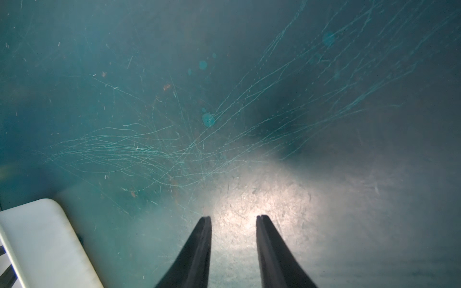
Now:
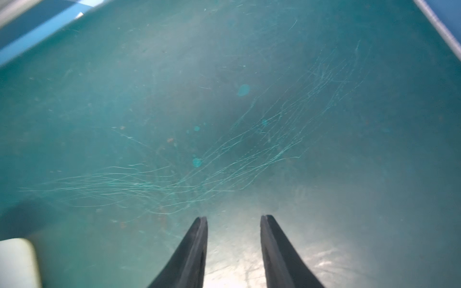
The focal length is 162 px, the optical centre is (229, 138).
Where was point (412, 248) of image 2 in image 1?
out of view
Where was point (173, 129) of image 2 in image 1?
[169, 69]
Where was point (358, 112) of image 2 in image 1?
out of view
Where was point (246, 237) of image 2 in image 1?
[286, 224]
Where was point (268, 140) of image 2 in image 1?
[333, 76]
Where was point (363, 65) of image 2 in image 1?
out of view
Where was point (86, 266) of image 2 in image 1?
[110, 228]
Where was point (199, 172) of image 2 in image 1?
[213, 135]
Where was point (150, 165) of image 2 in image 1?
[148, 125]
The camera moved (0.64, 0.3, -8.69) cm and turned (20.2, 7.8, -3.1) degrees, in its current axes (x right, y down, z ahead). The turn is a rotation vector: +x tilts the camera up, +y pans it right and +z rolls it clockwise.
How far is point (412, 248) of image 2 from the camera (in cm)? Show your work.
Match in image 1: out of view, so can't triangulate
Estimated depth ≈ 16.5 cm
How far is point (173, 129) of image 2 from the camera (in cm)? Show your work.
Match in image 1: (169, 69)
Lens distortion: small, but non-square pixels can throw off triangulation
Estimated depth ≈ 25.3 cm
